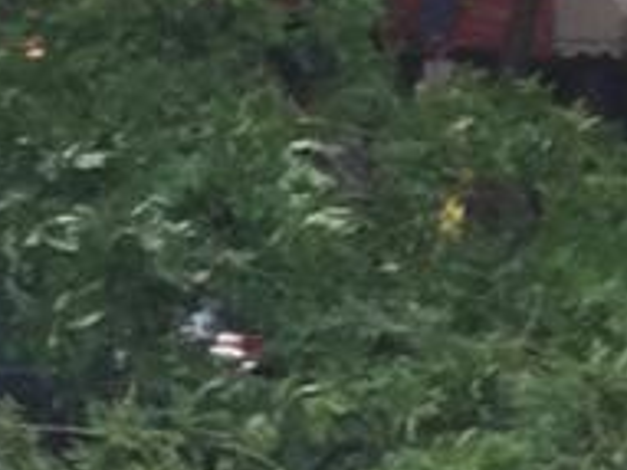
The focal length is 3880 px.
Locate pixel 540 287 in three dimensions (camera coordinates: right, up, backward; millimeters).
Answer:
(761, -177, -13016)

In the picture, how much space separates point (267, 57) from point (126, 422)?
7.12ft

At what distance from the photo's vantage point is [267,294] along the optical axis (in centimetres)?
1244

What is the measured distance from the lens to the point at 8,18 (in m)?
13.2

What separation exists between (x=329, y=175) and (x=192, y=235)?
915 millimetres

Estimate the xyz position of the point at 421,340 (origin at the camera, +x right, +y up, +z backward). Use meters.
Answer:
(0.35, -0.34, -12.62)

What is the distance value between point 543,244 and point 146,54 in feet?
5.05

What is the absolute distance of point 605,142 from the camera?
13.7 m

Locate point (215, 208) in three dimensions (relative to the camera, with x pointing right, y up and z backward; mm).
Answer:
(-312, 83, -12298)

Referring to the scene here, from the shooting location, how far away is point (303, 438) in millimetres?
12250

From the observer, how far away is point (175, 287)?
12.2m

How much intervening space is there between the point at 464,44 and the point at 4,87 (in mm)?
19600

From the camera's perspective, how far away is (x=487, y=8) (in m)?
33.6

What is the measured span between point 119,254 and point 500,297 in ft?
5.17

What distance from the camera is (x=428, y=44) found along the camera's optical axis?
22698 millimetres

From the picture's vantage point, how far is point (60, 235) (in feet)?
39.9

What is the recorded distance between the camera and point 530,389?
12.1 metres

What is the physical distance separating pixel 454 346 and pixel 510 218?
98 cm
